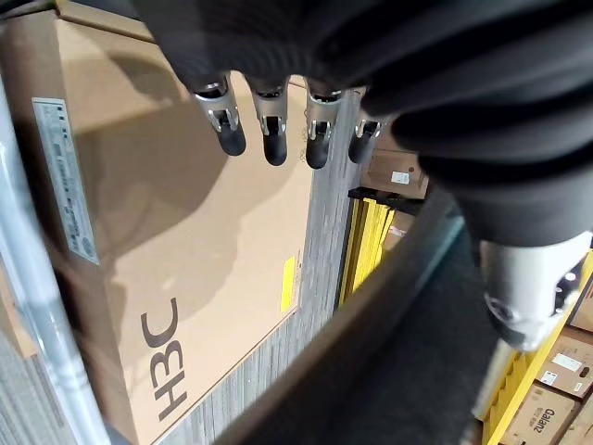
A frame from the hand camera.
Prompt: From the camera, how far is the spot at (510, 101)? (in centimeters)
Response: 4.8 centimeters.

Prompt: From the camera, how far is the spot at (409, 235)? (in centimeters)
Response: 12.4 centimeters.

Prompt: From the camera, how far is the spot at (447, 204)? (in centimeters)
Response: 13.0 centimeters.

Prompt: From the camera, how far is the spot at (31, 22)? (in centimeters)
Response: 17.7 centimeters.

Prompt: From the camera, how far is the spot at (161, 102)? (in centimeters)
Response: 23.6 centimeters.

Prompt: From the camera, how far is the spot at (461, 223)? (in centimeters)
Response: 12.2 centimeters.

